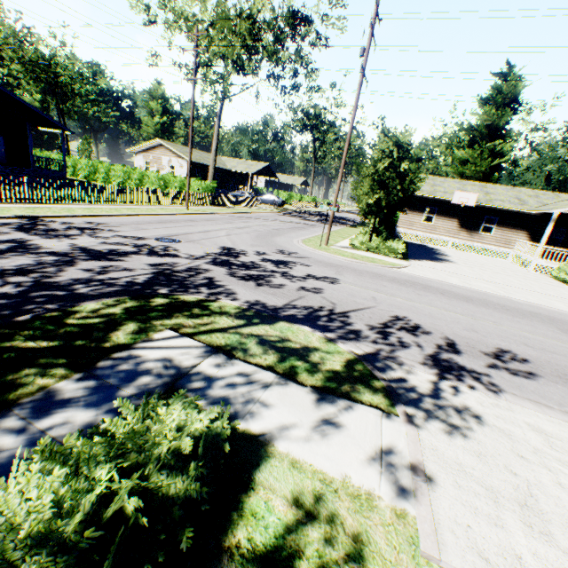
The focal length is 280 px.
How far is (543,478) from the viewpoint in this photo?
139 inches

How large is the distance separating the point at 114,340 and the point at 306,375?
3.25m

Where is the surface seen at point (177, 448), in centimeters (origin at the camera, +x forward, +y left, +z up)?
(256, 96, -148)

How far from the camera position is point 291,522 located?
267 cm

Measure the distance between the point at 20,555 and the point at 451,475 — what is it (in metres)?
3.98

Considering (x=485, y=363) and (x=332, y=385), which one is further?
(x=485, y=363)

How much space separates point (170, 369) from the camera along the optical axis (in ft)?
14.0

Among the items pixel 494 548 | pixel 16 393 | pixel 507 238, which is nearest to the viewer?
pixel 494 548

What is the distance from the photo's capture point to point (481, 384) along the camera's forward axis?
5.40 metres

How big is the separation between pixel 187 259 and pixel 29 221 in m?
7.33

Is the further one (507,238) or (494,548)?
(507,238)

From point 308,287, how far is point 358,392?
16.8 ft

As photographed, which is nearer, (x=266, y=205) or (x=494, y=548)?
(x=494, y=548)

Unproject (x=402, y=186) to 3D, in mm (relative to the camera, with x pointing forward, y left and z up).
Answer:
(16594, -6923, 5678)

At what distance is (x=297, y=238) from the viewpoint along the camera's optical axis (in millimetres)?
18844

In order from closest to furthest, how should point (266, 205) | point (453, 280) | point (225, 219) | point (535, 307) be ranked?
point (535, 307) → point (453, 280) → point (225, 219) → point (266, 205)

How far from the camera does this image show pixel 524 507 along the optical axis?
3.16 m

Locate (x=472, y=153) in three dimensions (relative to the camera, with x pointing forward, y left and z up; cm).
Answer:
(3328, -2210, 1534)

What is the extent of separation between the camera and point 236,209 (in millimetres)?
29000

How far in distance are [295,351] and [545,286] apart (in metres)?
19.4

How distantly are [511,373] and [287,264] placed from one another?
7912mm

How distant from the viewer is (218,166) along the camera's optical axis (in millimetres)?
46438

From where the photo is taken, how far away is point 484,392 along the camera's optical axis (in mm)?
5160
